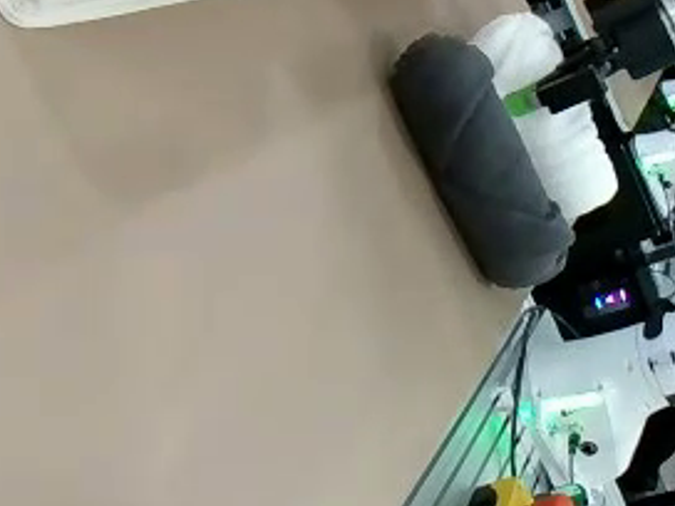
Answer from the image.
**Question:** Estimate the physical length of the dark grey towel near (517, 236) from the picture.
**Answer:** 0.210 m

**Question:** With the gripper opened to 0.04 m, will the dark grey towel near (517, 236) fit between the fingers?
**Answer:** no

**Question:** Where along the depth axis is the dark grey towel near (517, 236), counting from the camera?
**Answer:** 0.694 m

